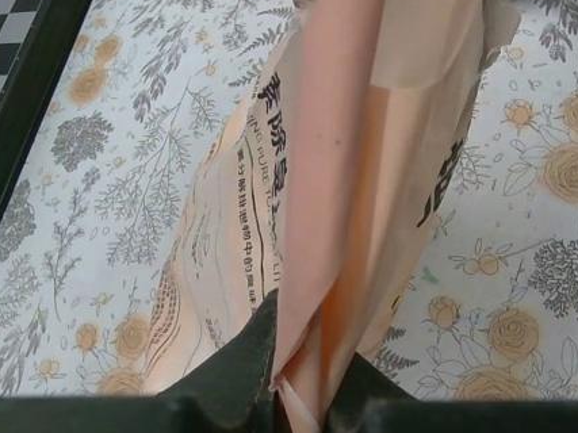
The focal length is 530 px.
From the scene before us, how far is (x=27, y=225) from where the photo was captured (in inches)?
17.70

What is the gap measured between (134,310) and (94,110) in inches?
7.86

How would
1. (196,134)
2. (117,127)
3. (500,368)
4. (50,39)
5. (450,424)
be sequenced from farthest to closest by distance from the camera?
(50,39) > (117,127) > (196,134) > (500,368) > (450,424)

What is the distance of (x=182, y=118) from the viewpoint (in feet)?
1.438

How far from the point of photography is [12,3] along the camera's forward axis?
0.521 meters

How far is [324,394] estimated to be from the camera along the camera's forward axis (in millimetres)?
83

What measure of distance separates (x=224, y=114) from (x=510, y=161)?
0.217 metres

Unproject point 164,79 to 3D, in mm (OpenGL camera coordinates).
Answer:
(-107, 118, -464)

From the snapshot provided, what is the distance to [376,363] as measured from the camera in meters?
0.308

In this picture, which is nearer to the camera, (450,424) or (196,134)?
(450,424)

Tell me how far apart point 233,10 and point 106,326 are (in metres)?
0.285

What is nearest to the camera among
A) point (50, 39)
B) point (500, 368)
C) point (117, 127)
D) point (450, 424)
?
point (450, 424)

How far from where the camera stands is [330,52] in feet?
0.207

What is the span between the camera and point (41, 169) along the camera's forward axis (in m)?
0.471

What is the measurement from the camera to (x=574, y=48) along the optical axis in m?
0.347

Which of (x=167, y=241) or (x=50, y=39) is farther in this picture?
(x=50, y=39)

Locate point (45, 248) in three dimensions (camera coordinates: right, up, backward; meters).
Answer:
(-0.197, -0.026, -0.432)

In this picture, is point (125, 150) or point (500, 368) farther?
point (125, 150)

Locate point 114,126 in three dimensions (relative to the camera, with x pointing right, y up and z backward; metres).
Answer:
(-0.149, 0.077, -0.461)

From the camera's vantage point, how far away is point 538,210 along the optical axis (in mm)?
313

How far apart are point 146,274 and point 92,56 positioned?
0.793 ft

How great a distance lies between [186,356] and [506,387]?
17.3 cm

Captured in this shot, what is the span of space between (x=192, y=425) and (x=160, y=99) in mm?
443
